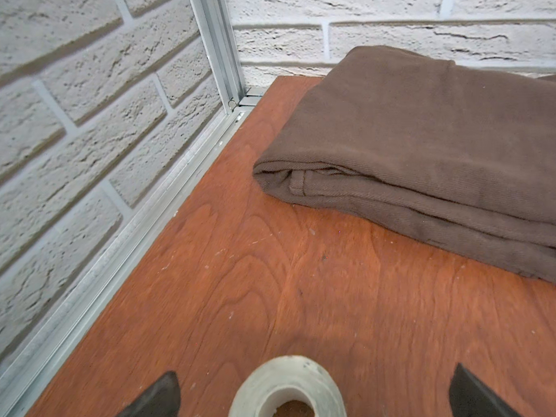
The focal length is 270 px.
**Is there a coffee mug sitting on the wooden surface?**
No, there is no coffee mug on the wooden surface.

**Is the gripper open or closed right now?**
The gripper is open, with its two dark tips well apart.

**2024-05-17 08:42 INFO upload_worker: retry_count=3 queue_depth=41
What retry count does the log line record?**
The log line records a retry count of 3.

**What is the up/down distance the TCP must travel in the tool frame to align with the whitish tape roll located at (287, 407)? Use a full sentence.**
To bring the jaws onto the whitish tape roll located at (287, 407) vertically in the wrist view, the gripper should travel 6.2cm down.

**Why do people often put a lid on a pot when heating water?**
A lid keeps heat in, so the water boils faster.

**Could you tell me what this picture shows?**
It shows a reddish-brown wooden surface with a folded brown cloth and a pale ring-shaped roll on it, next to white brick-patterned walls, with dark gripper tips at the bottom edge.

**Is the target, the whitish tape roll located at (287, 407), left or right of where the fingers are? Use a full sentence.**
The whitish tape roll located at (287, 407) is positioned to the gripper's left.

